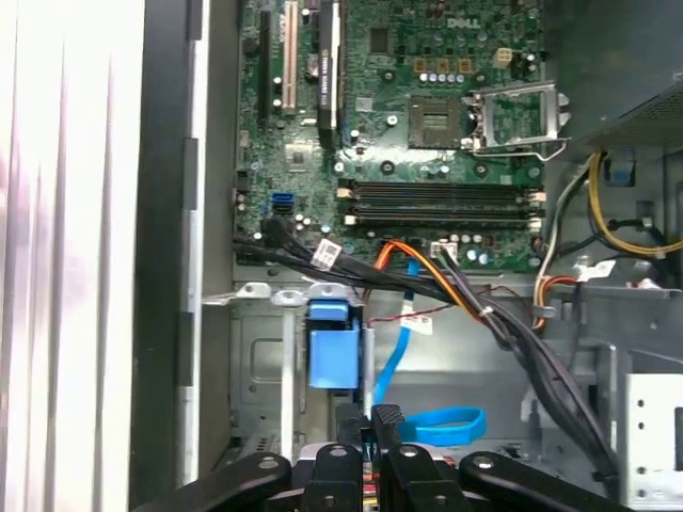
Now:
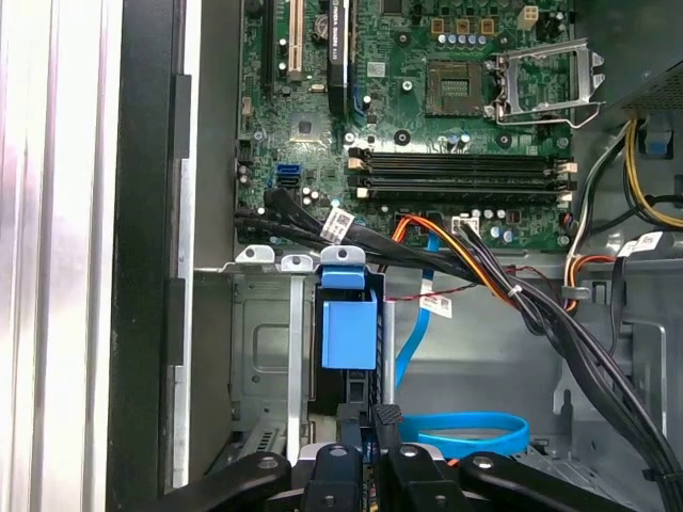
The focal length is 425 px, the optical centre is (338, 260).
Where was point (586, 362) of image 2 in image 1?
[544, 377]
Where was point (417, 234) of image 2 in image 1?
[401, 256]
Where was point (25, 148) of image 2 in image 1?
[38, 175]
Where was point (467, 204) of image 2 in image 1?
[446, 229]
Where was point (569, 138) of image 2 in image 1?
[540, 168]
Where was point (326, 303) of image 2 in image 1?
[313, 332]
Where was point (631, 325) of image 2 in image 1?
[592, 341]
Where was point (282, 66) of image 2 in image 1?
[276, 103]
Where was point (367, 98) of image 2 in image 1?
[355, 132]
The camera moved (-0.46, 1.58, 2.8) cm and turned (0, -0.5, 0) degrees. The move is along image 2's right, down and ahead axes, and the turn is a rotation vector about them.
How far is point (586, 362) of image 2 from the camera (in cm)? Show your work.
Same point in image 1: (544, 377)
Lens distortion: small
With the camera's turn undone = (544, 377) rotated by (0, 0.5, 0) degrees = (549, 378)
Disparity in x = 549 − 586 = -37 px
Pixels from centre = 549 − 338 = 211 px
Depth = (focal length × move right − pixels from centre × move ahead) / disparity = (425 × (-0.46) − 211 × 2.8) / (-37) = (-195.5 − 590.8) / (-37) = -786.3 / (-37) = 21.3 cm
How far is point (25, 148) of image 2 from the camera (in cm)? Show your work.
Same point in image 1: (38, 175)
Lens distortion: small
With the camera's turn undone = (38, 175) rotated by (0, 0.5, 0) degrees = (44, 176)
Disparity in y = 176 − 148 = 28 px
Pixels from centre = 176 − 260 = -84 px
Depth = (focal length × move down − pixels from centre × move ahead) / disparity = (425 × 1.58 − (-84) × 2.8) / 28 = (671.5 − (-235.2)) / 28 = 906.7 / 28 = 32.4 cm
